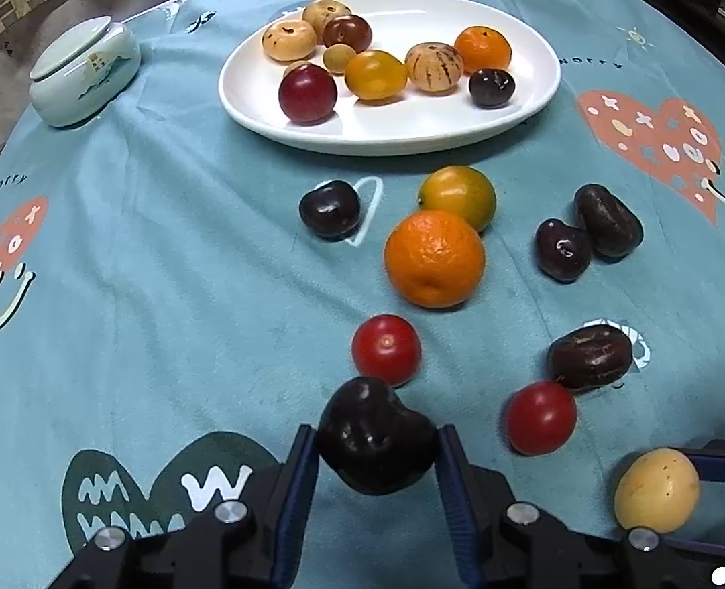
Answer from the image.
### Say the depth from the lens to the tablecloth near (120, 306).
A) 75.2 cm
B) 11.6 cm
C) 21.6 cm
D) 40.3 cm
C

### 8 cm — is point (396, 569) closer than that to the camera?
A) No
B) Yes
A

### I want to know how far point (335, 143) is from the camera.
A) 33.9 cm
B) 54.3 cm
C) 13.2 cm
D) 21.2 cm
D

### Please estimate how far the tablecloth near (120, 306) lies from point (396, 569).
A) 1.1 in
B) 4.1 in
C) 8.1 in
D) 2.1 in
C

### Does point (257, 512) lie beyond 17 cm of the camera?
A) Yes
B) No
B

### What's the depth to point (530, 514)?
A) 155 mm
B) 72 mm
B

